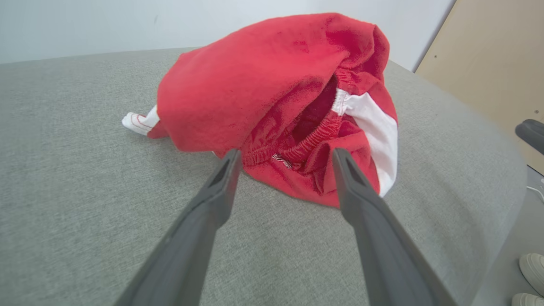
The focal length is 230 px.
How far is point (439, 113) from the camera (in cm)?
39.8
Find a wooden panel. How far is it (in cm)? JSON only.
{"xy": [514, 54], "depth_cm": 90.0}
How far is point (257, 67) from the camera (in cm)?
14.4
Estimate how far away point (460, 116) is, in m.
0.418
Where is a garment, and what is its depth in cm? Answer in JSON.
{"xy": [273, 97], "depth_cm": 14.6}
